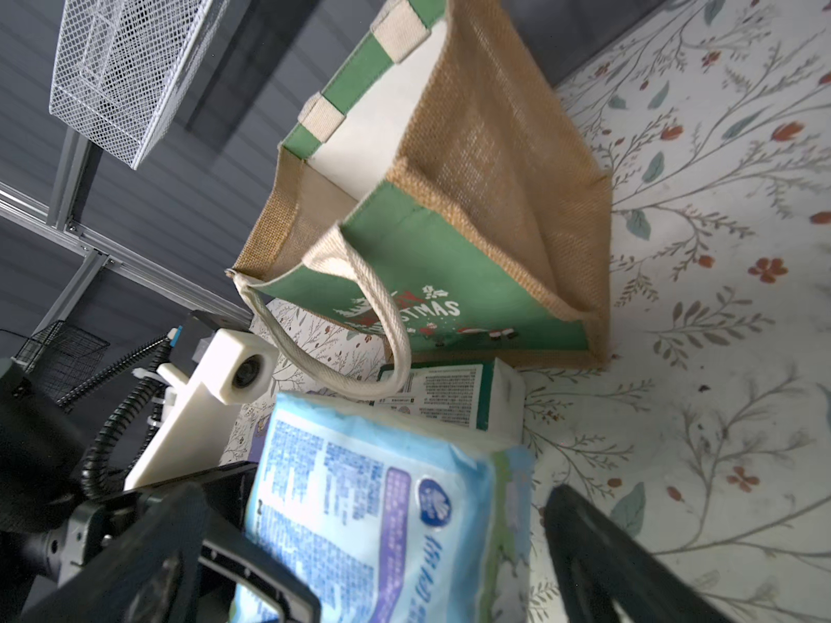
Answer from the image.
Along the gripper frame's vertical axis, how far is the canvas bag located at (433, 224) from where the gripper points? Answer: 4.2 cm up.
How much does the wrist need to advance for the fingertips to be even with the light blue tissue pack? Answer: 1.2 cm.
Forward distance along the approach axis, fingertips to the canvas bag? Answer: 11.8 cm.
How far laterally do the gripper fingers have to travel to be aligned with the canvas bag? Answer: 2.7 cm right.
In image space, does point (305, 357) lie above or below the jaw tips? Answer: Above.
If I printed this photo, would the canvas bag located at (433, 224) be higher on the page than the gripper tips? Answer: Yes.
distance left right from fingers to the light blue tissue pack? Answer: 0.4 cm right.
